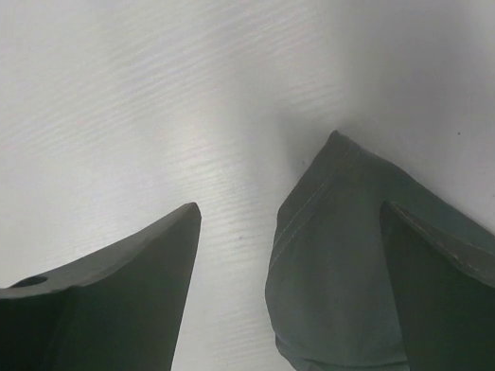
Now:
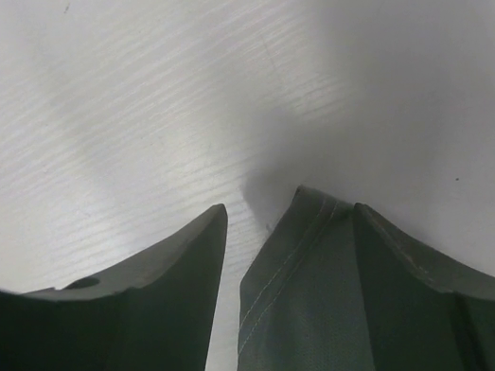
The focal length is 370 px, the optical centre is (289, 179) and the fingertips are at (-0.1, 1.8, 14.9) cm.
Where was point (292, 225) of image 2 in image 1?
[324, 163]
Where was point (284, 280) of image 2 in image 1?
[314, 208]
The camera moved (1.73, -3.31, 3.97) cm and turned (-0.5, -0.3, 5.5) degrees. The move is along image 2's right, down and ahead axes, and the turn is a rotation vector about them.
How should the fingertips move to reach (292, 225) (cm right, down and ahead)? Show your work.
In image 1: (324, 163)
Lens distortion: small
Without the rotation = (324, 163) rotated by (0.5, 0.3, -5.5) degrees = (324, 156)
Shift in y = 156 - 225 = -69 px
Pixels from centre = 156 - 179 = -23 px
Depth = (focal length × move down - pixels from centre × move ahead) / shift = (370 × (-3.31) - (-23) × 3.97) / (-69) = (-1224.7 - (-91.31)) / (-69) = -1133.39 / (-69) = 16.4 cm
Right of the camera = (x - centre x) × depth / focal length = (292 - 289) × 16.4 / 370 = 0.1 cm
Down from the camera = (y - centre y) × depth / focal length = (225 - 179) × 16.4 / 370 = 2.0 cm
Offset = (right, down, depth) - fingertips = (0.1, 2.0, 16.4) - (-0.1, 1.8, 14.9) = (0.2, 0.2, 1.5) cm
Between the fingers? maybe
